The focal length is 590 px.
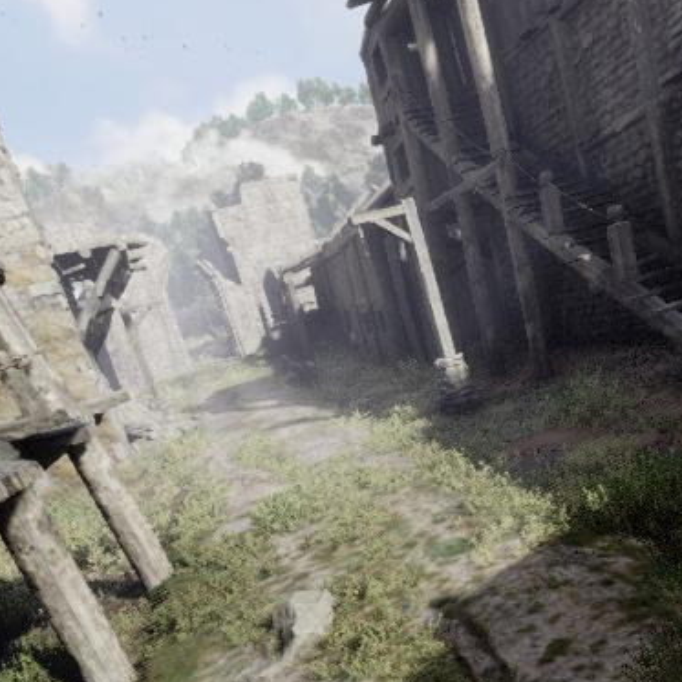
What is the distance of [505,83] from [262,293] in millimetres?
28951

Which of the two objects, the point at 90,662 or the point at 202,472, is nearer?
the point at 90,662

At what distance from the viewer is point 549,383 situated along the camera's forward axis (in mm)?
13176

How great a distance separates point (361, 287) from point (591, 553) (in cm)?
2178

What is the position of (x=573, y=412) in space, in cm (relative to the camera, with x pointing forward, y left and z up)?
(933, -392, -121)

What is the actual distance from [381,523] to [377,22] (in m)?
16.1

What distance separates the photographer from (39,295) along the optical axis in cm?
1718

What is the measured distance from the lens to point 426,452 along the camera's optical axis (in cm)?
966

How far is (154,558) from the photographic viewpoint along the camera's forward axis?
8298 millimetres

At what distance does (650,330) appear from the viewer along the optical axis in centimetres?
1265

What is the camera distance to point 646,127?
1184cm

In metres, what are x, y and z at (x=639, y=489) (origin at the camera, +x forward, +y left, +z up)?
(5.45, -3.05, -1.51)

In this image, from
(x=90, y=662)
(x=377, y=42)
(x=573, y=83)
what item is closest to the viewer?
(x=90, y=662)

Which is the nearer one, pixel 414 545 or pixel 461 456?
pixel 414 545

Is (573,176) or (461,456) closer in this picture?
(461,456)

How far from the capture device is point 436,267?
59.4 ft

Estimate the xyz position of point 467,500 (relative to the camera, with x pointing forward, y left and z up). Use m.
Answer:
(7.25, -1.65, -2.08)

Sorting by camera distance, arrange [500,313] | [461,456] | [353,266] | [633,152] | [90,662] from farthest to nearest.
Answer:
1. [353,266]
2. [500,313]
3. [633,152]
4. [461,456]
5. [90,662]

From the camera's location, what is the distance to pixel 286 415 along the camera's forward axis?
1842cm

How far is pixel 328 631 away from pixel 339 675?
676 mm

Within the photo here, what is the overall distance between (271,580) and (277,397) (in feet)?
52.0

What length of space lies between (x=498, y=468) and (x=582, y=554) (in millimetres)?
3163

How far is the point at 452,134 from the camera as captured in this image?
15.7m
